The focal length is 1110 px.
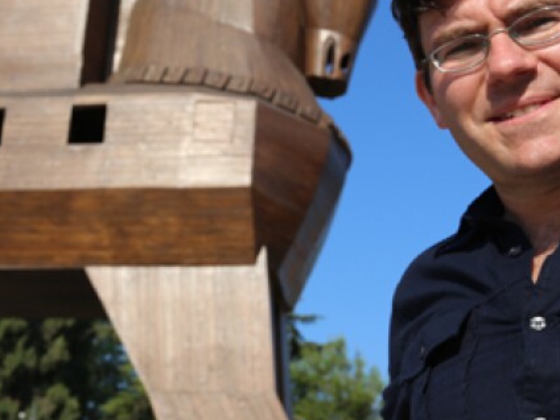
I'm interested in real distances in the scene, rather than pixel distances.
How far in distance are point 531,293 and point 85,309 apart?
996cm

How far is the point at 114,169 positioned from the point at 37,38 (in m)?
2.03

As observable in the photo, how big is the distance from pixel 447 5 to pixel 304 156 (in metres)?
7.93

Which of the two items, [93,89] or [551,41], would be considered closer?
[551,41]

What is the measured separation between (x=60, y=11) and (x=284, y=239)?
324cm

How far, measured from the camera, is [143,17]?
35.0 feet

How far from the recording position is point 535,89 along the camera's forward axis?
185 centimetres

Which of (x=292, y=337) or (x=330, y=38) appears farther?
(x=292, y=337)

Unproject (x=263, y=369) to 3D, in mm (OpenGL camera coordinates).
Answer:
(-135, -1270, -8931)

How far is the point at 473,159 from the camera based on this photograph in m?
1.99

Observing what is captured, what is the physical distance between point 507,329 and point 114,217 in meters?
7.66

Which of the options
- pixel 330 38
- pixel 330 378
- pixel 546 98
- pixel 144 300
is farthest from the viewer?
pixel 330 378

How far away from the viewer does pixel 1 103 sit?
9.83 metres

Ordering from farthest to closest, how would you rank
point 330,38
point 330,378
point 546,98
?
point 330,378 → point 330,38 → point 546,98

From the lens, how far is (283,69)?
10267mm

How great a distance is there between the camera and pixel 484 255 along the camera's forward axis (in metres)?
2.05

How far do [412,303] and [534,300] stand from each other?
417 millimetres

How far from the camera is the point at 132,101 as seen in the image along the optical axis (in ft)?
31.5

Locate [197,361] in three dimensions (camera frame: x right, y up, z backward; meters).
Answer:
(-0.67, -1.23, -9.06)

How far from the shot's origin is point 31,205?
9414mm

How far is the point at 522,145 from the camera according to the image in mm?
1877

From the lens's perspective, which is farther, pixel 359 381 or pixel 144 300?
pixel 359 381

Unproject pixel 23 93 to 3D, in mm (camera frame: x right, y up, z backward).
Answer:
(-2350, 1067, -9974)
